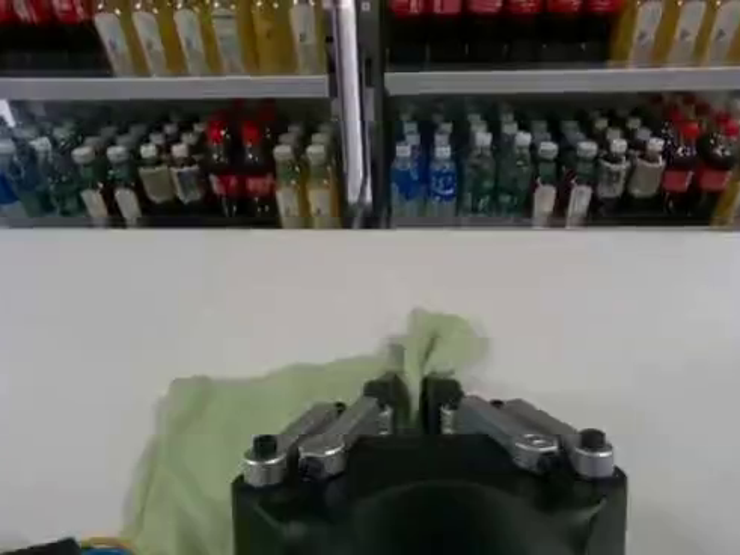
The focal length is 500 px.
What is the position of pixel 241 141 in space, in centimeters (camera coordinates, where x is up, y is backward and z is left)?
(29.3, -109.8, 27.4)

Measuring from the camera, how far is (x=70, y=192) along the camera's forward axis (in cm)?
115.8

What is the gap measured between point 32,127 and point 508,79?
1034 millimetres

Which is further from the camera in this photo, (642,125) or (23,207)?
(23,207)

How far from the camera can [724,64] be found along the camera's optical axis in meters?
0.904

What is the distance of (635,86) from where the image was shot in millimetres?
907

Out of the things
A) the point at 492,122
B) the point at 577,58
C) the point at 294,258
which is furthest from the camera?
the point at 492,122

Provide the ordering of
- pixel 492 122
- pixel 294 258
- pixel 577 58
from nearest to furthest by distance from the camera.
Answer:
pixel 294 258, pixel 577 58, pixel 492 122

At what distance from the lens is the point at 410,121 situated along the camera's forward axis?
3.717 feet

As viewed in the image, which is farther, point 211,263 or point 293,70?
point 293,70

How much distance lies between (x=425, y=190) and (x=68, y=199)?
804 mm

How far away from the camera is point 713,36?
886mm

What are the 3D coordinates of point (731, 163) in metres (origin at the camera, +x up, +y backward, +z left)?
(0.233, -0.976, -0.742)

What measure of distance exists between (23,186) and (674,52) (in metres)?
1.371

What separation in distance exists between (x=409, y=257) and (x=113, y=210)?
1080 millimetres

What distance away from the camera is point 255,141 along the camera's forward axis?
1067mm

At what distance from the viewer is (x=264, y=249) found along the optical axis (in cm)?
31.4

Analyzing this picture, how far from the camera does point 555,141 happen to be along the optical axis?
1.046 meters

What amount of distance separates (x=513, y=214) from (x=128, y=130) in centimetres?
92.0

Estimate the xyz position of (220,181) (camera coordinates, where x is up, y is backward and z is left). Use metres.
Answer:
(0.205, -1.097, 0.319)

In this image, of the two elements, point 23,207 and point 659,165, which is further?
point 23,207

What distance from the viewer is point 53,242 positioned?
33.8cm

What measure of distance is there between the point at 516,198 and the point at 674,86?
0.359 meters
